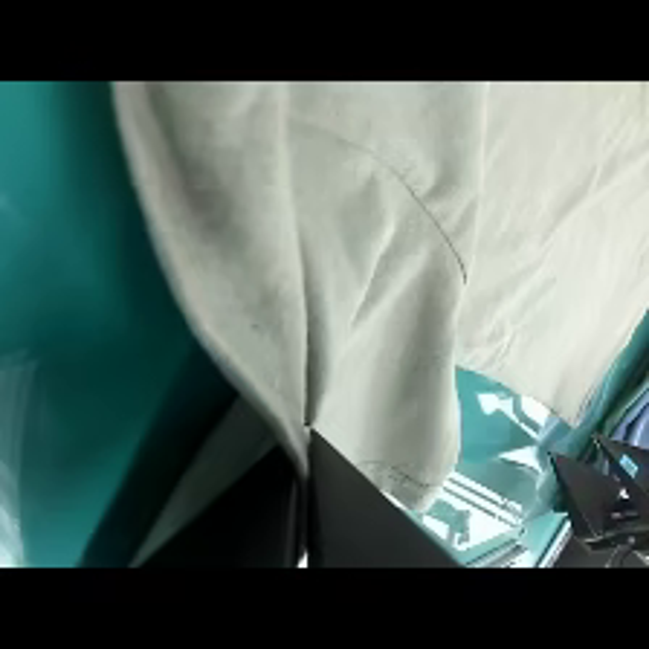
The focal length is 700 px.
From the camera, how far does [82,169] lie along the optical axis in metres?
0.12

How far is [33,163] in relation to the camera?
118mm

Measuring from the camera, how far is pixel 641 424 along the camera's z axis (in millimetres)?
787

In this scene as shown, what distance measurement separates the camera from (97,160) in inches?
4.93

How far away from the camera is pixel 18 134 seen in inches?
4.48
